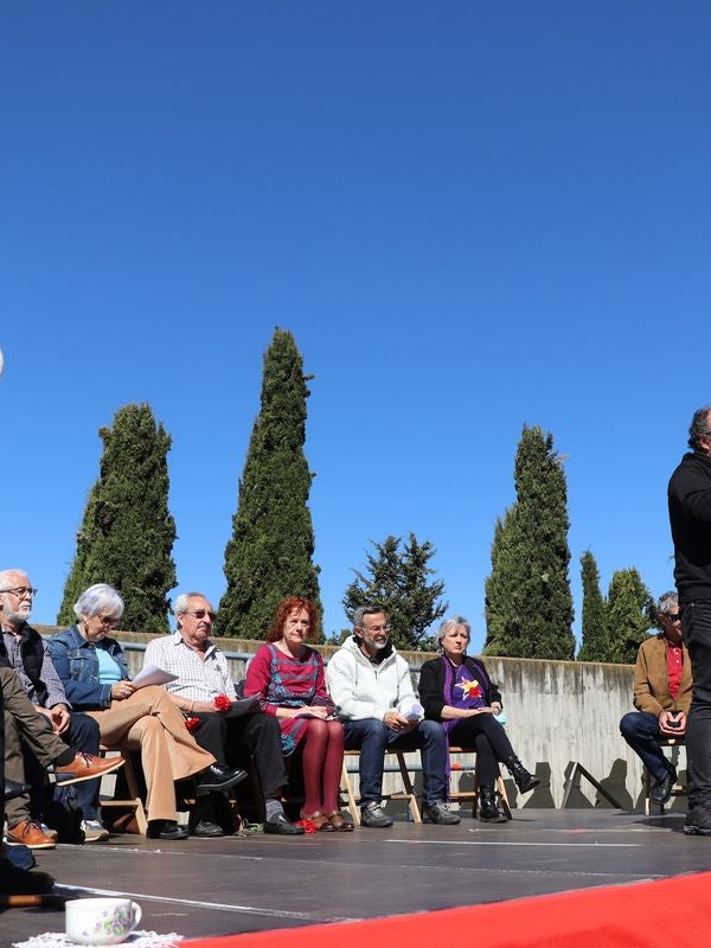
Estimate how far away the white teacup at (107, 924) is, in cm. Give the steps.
Opposite edges: (65, 919), (141, 919)
Real size ≈ 13.4 cm
Size in the image = 141 - 65 = 76 px
Focal length ≈ 1130 px
Depth = focal length × real size / size in the image = 1130 × 13.4 / 76 = 199.2 cm
